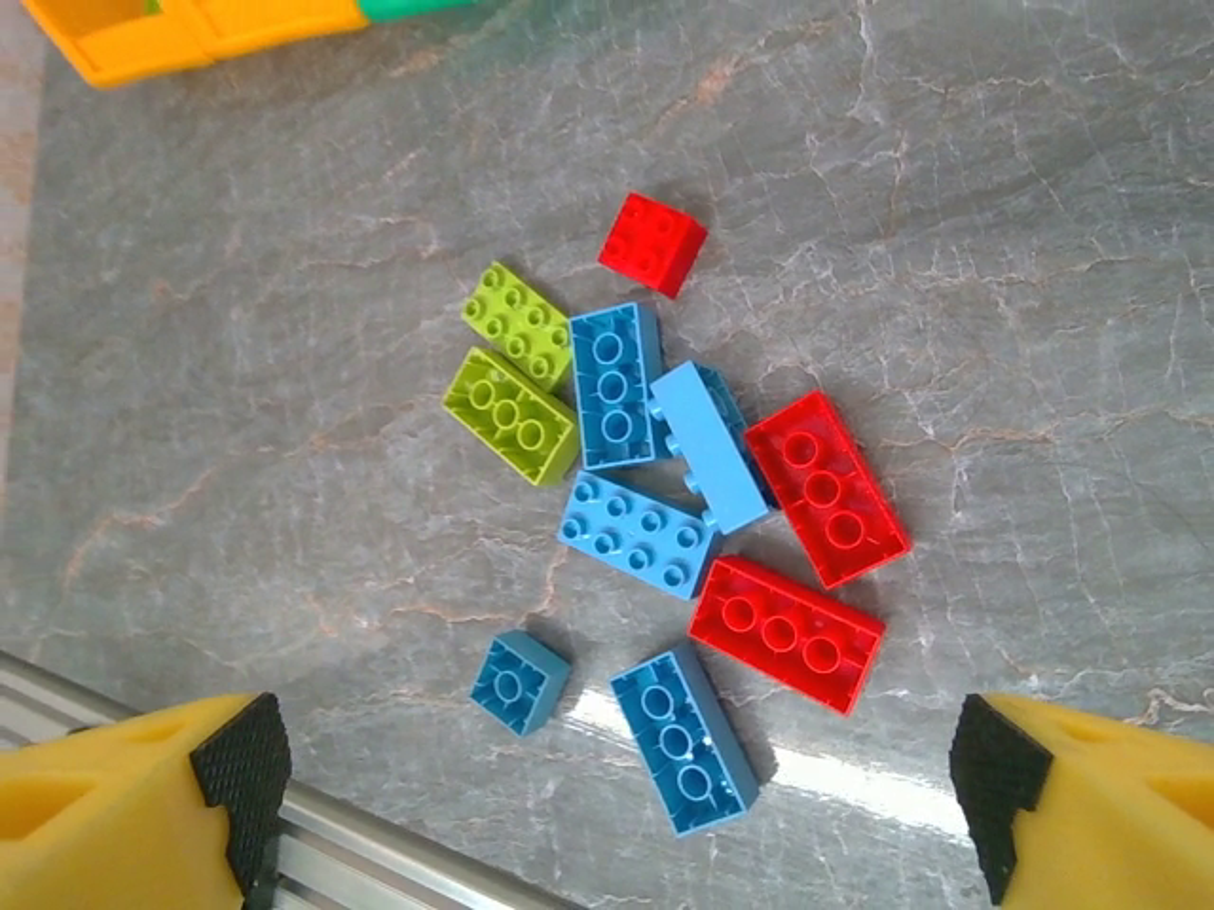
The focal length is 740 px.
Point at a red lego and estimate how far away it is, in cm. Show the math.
Pixel: (786, 630)
Edge pixels: (702, 594), (867, 669)
Size in the image = sqrt((867 - 702)^2 + (669 - 594)^2) = 181 px
Actual size ≈ 6.4 cm
Distance = focal length * actual size / size in the image = 740 * 6.4 / 181 = 26.2 cm
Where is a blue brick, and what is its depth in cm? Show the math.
Pixel: (685, 738)
Edge pixels: (648, 660), (723, 822)
Size in the image = sqrt((723 - 648)^2 + (822 - 660)^2) = 179 px
Actual size ≈ 6.4 cm
Distance = focal length * actual size / size in the image = 740 * 6.4 / 179 = 26.5 cm
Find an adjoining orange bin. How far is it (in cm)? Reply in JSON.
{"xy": [116, 42], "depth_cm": 43.6}
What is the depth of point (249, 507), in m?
0.430
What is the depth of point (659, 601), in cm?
31.1
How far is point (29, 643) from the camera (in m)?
0.534
